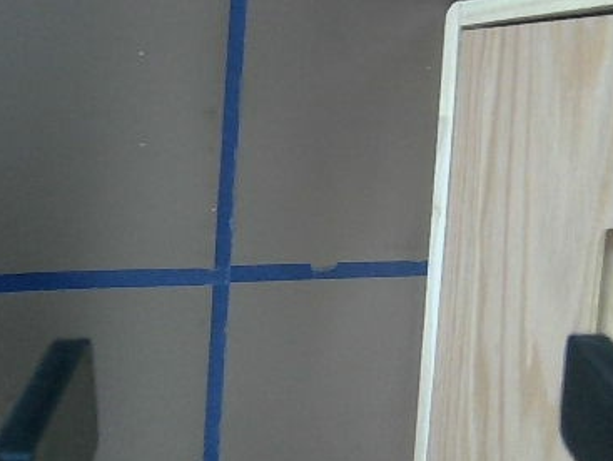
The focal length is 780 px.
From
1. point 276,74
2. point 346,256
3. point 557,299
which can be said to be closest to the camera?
point 557,299

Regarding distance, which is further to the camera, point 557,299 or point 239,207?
point 239,207

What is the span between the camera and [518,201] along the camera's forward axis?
39.7cm

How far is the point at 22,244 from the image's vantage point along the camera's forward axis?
1.312 ft

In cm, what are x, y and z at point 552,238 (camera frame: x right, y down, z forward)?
(11.5, 0.3, 37.4)

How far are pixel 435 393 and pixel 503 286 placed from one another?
10.1 centimetres

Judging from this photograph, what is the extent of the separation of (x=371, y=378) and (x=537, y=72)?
0.692 feet

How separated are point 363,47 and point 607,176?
0.17 m

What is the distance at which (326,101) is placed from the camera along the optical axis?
44.3 cm

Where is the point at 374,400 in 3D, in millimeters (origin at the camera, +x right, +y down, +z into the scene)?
(42, 103, 491)

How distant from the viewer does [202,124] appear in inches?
16.56

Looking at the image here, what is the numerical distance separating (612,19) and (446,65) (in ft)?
0.45

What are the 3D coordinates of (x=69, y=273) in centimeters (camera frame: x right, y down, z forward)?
(-12.5, 2.3, 41.1)

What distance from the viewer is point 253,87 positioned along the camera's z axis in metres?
0.43

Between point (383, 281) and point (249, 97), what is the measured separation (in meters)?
0.14

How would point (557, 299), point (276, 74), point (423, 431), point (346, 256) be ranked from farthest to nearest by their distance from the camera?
point (423, 431) → point (346, 256) → point (276, 74) → point (557, 299)

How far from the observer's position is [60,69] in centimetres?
39.0

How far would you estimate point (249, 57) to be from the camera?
42.3 cm

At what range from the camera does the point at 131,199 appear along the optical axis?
415 mm

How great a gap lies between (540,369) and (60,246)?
24.8 cm

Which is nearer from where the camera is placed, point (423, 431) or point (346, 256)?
point (346, 256)

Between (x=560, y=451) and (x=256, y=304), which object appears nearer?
(x=560, y=451)

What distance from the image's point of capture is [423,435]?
19.53 inches
